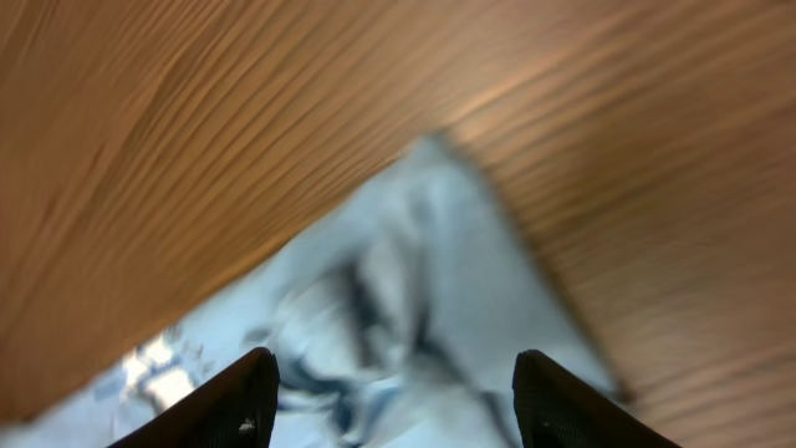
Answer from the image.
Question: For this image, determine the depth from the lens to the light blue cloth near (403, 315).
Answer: 9.2 inches.

